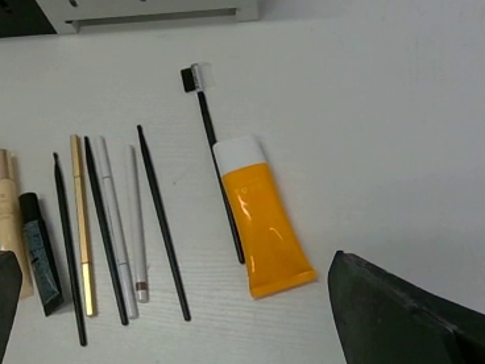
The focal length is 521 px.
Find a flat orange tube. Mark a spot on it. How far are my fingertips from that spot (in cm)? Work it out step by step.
Where the fingertips would meet: at (170, 263), depth ≈ 14.9 cm
Flat orange tube: at (265, 226), depth ≈ 36.1 cm
Forward = object depth - fingertip depth = 36.1 - 14.9 = 21.2 cm
Right of the fingertips ≈ 6.6 cm
Down from the fingertips ≈ 0.4 cm
Distance = √(forward² + right² + down²) = √(21.2² + 6.6² + 0.4²) = 22.2 cm
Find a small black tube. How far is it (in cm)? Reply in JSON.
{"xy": [38, 252], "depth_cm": 39.3}
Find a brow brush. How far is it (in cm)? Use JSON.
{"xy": [207, 120], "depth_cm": 41.6}
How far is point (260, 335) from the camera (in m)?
0.352
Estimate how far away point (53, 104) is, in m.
0.460
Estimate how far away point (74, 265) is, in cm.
39.9
